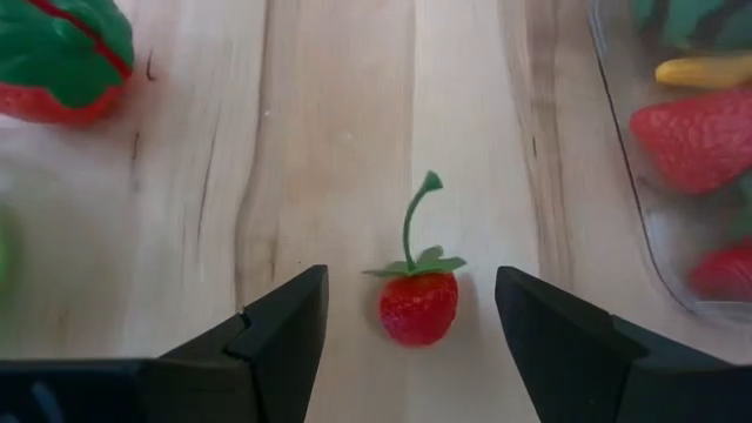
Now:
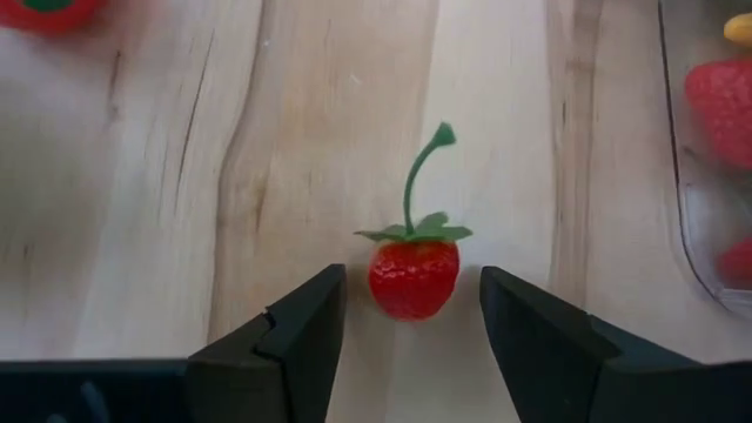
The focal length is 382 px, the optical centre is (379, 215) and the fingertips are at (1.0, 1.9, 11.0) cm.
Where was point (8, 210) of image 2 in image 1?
[45, 281]
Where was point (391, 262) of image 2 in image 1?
[397, 295]
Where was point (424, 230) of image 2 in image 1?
[424, 264]
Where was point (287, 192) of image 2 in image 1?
[295, 243]
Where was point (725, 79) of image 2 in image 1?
[663, 121]
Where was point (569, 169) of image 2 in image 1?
[544, 198]
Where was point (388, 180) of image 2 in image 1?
[386, 224]
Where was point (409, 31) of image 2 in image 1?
[391, 89]
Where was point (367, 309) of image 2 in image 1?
[379, 340]
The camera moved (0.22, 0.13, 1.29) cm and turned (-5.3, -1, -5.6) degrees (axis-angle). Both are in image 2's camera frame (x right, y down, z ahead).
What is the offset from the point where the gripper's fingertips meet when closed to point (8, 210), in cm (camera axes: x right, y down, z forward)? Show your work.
Match in image 1: (45, 281)
Lens distortion: small
Corrected for the turn = (45, 281) rotated by (5.3, 1, 5.6) degrees = (56, 213)
Disparity in x = 56 - 8 = 48 px
Pixels from centre = 56 - 379 = -323 px
Depth = (focal length × move right - pixels from centre × move ahead) / disparity = (382 × 0.22 - (-323) × 1.29) / 48 = (84.04 - (-416.67)) / 48 = 500.71 / 48 = 10.4 cm
Right of the camera = (x - centre x) × depth / focal length = (8 - 379) × 10.4 / 382 = -10.1 cm
Down from the camera = (y - centre y) × depth / focal length = (210 - 215) × 10.4 / 382 = -0.1 cm
Offset = (right, down, depth) - fingertips = (-10.1, -0.1, 10.4) - (1.0, 1.9, 11.0) = (-11.1, -2.0, -0.6) cm
Between the fingers? no
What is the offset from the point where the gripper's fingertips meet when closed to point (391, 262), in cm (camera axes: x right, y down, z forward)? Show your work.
Match in image 1: (397, 295)
Lens distortion: small
Corrected for the turn = (397, 295) rotated by (5.3, 1, 5.6) degrees = (397, 260)
Disparity in x = 397 - 391 = 6 px, too small to triangulate
Depth ≈ 9.5 cm
Right of the camera = (x - centre x) × depth / focal length = (391 - 379) × 9.5 / 382 = 0.3 cm
Down from the camera = (y - centre y) × depth / focal length = (262 - 215) × 9.5 / 382 = 1.2 cm
Offset = (right, down, depth) - fingertips = (0.3, 1.2, 9.5) - (1.0, 1.9, 11.0) = (-0.7, -0.7, -1.5) cm
Between the fingers? maybe
